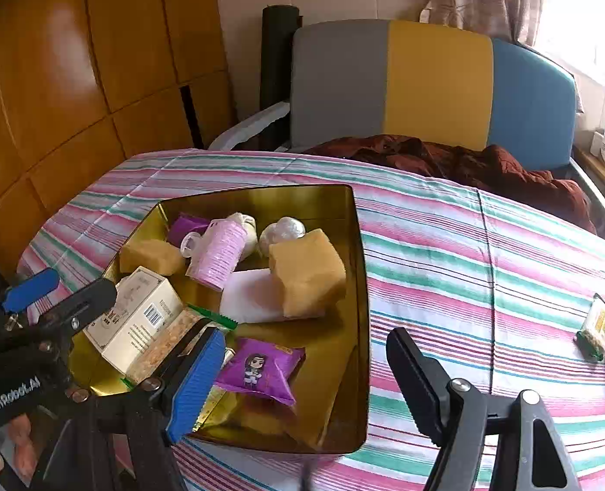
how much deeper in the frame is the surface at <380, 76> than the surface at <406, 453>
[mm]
624
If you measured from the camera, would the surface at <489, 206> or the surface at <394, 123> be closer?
surface at <489, 206>
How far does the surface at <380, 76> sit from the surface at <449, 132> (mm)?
306
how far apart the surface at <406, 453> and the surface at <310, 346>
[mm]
124
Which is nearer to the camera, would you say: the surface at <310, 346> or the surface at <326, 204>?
surface at <310, 346>
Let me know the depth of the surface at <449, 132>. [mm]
751
